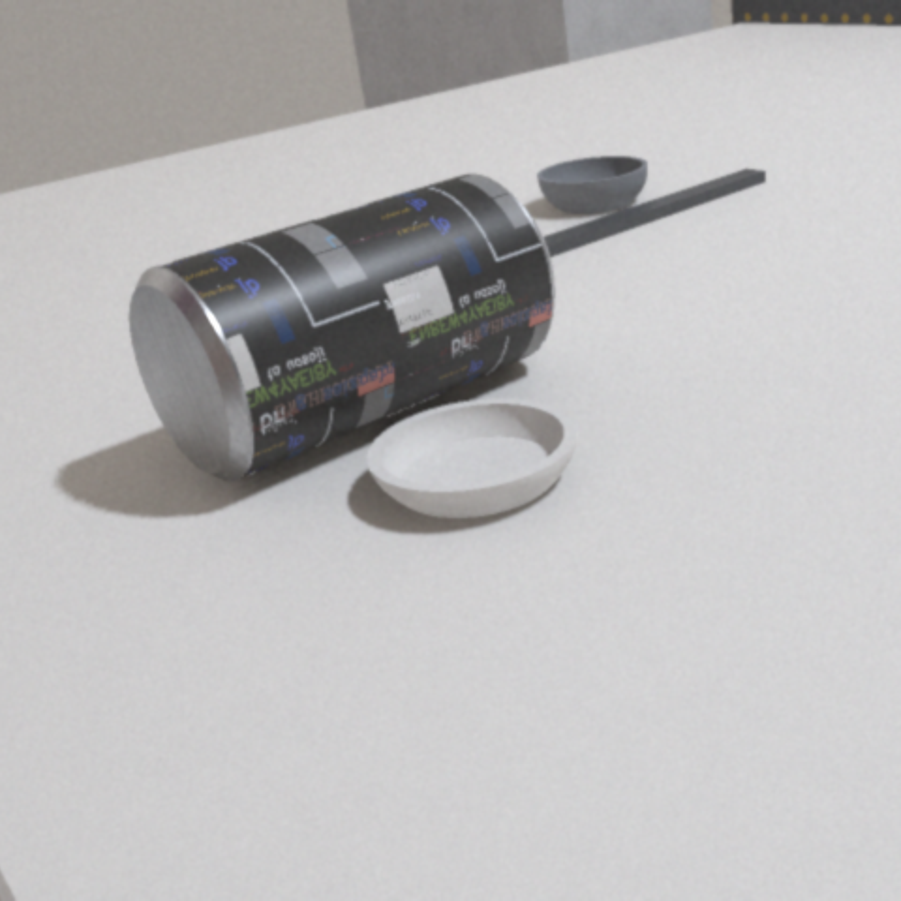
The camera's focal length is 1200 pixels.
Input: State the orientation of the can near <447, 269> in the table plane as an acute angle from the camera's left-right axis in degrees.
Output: 37 deg
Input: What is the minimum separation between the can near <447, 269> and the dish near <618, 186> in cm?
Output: 16.3 centimetres
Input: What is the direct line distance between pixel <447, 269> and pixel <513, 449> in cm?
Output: 6.1 centimetres
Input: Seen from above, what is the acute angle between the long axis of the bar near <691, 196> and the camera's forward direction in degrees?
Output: 59 deg
